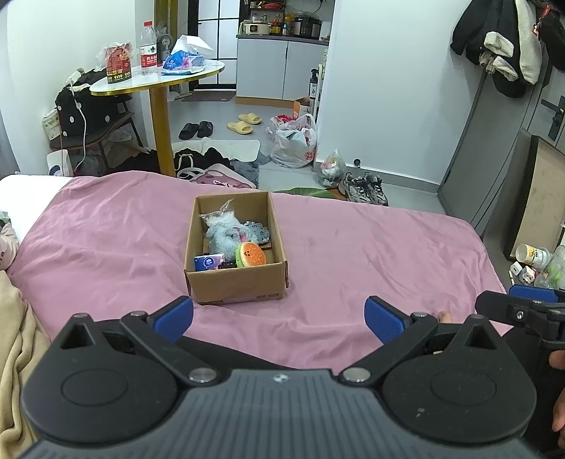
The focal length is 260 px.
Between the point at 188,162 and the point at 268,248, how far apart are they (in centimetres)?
100.3

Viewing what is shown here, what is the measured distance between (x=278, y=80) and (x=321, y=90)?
3.341 feet

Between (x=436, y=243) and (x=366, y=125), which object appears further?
(x=366, y=125)

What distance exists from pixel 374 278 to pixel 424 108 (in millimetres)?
1266

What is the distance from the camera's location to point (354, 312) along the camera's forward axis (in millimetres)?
428

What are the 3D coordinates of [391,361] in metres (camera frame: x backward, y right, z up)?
(-0.064, 0.032, -0.036)

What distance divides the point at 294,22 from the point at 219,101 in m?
1.17

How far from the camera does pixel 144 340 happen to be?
73 millimetres

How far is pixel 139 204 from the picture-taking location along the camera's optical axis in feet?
1.92

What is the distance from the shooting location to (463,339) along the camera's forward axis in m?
0.07

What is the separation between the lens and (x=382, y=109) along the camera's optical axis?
128.5 cm

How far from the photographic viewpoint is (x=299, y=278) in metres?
0.48

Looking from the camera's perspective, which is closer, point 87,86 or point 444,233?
point 444,233

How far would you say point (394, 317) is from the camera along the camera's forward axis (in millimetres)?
103

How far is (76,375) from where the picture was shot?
1.83 inches

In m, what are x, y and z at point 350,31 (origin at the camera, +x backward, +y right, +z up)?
(-1.017, 0.367, 1.057)

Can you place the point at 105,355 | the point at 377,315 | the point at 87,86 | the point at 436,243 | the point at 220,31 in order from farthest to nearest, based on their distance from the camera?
the point at 220,31 → the point at 87,86 → the point at 436,243 → the point at 377,315 → the point at 105,355

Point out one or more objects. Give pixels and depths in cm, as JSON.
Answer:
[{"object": "cardboard box", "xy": [236, 282], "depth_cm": 38.1}, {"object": "pink bed", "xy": [353, 247], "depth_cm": 54.1}, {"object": "tissue pack", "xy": [209, 262], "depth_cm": 41.5}, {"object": "burger toy", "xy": [251, 254], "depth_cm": 40.8}, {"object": "grey-blue plush", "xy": [225, 234], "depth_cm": 46.0}]
